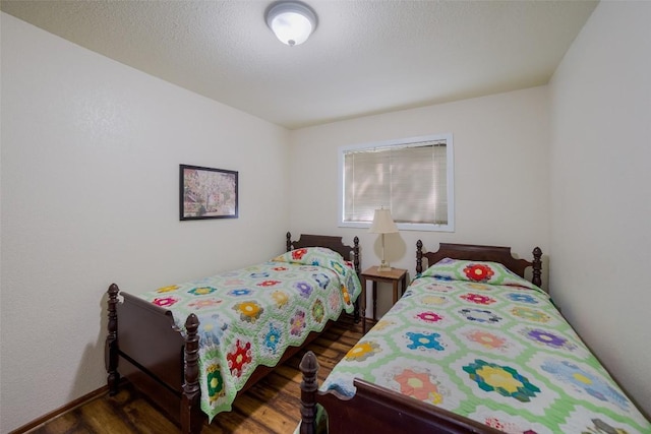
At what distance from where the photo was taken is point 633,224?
119 centimetres

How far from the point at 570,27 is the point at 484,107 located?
101 cm

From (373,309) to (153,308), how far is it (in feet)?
7.50

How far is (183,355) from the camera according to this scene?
1.49 m

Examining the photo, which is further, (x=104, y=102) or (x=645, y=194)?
(x=104, y=102)

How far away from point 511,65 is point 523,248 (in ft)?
5.24

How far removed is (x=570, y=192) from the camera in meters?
1.92

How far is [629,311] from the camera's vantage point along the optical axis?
121 centimetres

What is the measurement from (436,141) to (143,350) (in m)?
3.12

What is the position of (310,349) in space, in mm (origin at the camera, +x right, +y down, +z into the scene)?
(-142, 1272, 2600)

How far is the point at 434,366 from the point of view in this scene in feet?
3.74

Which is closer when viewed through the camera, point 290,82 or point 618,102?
point 618,102

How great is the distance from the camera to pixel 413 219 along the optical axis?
3.05 metres

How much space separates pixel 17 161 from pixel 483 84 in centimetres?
349

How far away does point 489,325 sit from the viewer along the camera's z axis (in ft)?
5.03

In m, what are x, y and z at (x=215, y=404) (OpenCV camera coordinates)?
(-0.63, 1.07, 1.55)

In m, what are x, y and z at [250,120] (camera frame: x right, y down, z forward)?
(-0.89, -1.16, 3.23)

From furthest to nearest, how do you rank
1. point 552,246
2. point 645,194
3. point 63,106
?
point 552,246
point 63,106
point 645,194

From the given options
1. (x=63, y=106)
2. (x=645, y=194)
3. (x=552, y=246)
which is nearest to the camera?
(x=645, y=194)

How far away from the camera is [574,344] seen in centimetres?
134

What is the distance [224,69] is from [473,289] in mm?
2676

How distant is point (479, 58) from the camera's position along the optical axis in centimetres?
202
